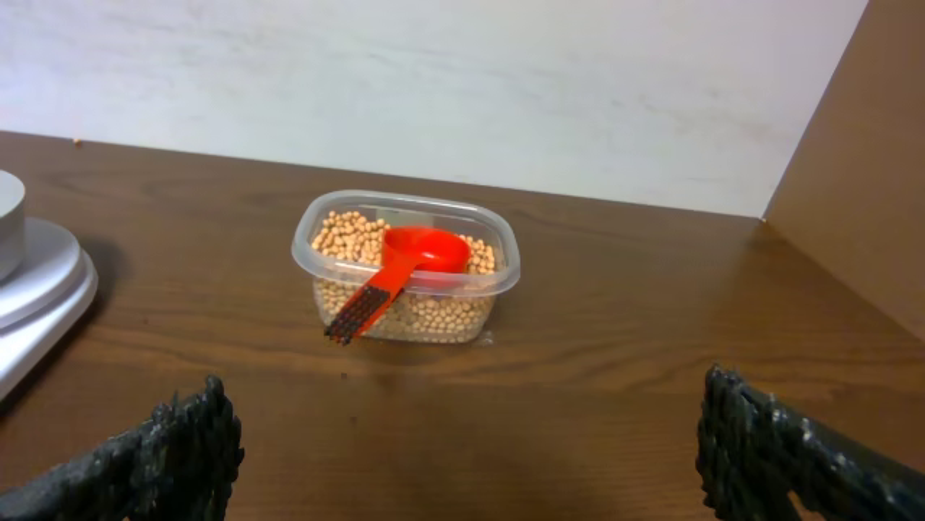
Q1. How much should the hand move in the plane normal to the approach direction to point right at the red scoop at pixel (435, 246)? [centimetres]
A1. To line the gripper up with the red scoop at pixel (435, 246) in its own frame, it should move 1.9 centimetres to the left and 6.9 centimetres down.

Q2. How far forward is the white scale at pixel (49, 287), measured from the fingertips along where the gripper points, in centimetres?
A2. About 18.2 centimetres along the axis.

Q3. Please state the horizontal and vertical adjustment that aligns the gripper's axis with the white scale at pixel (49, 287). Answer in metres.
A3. The in-plane displacement from the gripper axis to the white scale at pixel (49, 287) amounts to 0.256 metres to the left and 0.066 metres down.

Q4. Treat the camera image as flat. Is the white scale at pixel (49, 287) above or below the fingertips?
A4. The white scale at pixel (49, 287) appears above the fingertips in the camera image.

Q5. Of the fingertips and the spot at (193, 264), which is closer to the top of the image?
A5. The spot at (193, 264) is closer to the top edge than the fingertips.

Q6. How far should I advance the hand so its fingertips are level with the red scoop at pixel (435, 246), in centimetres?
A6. The red scoop at pixel (435, 246) is 25.6 centimetres ahead.

